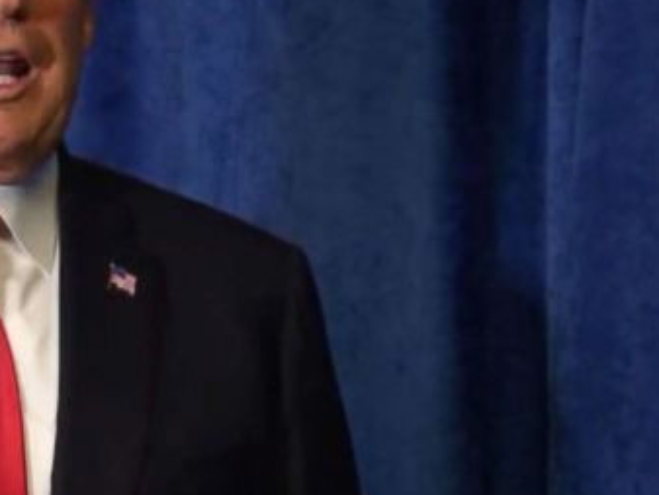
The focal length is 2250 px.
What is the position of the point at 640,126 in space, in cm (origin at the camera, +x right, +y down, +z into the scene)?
(31, -12, 223)

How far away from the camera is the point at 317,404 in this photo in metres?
2.05

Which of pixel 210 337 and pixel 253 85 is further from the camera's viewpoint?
pixel 253 85

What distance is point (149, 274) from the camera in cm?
203

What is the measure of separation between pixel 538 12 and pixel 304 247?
36cm

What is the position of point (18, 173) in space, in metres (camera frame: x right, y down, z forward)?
(-0.28, -0.07, 2.02)

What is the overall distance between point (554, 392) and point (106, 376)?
56 cm

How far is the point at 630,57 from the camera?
223 centimetres

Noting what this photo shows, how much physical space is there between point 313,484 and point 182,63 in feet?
2.22

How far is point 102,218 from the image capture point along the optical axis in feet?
6.74

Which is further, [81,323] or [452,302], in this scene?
[452,302]

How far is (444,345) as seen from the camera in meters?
2.35

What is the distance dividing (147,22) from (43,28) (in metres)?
0.55

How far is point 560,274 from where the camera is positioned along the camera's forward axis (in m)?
2.29

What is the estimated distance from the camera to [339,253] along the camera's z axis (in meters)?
2.43

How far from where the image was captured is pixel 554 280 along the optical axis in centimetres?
230

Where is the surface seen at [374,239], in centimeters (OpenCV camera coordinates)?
(5, -1, 240)

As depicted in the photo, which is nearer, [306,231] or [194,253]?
[194,253]

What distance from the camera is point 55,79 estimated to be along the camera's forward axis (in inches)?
79.7

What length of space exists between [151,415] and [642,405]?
0.55 meters

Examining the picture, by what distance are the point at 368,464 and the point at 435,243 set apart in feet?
0.84
